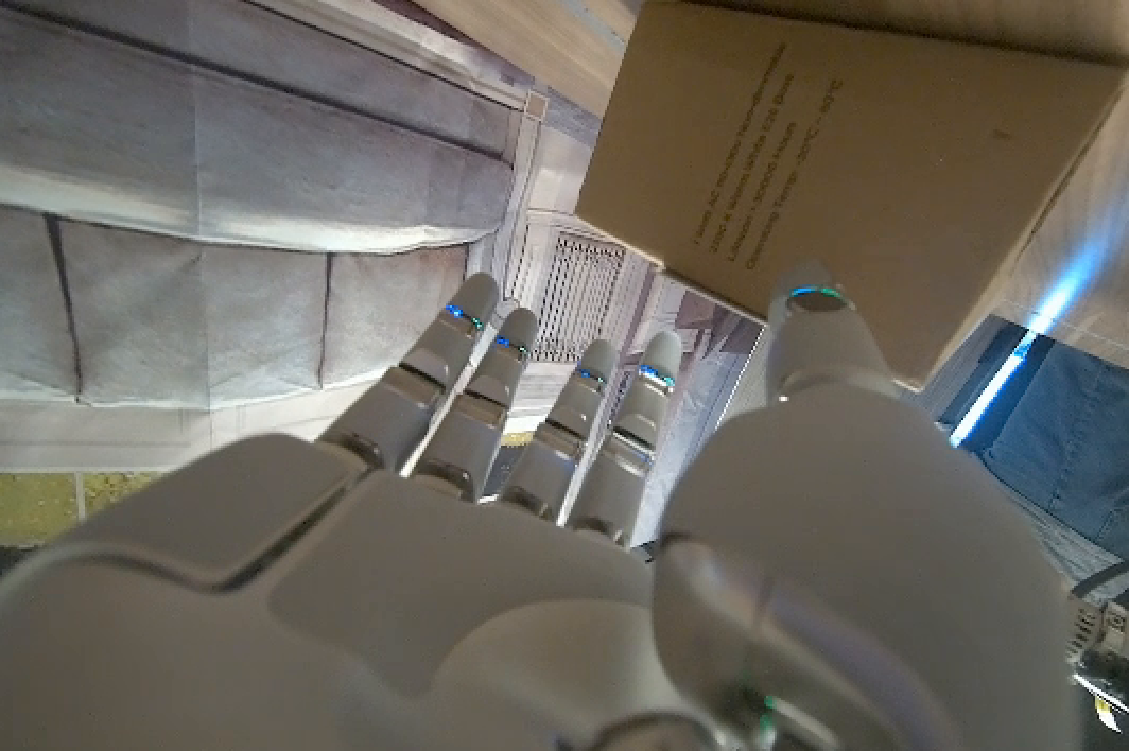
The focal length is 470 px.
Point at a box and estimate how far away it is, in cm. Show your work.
Location: (845, 179)
Edges: (626, 52), (1031, 233)
Size in pixels = √((1031 − 626)² + (233 − 52)²) = 444 px
Real size ≈ 15.1 cm
Depth = focal length × real size / size in pixels = 470 × 15.1 / 444 = 16.0 cm
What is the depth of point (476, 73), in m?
0.489
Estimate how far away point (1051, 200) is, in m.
0.125
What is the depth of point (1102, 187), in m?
0.183
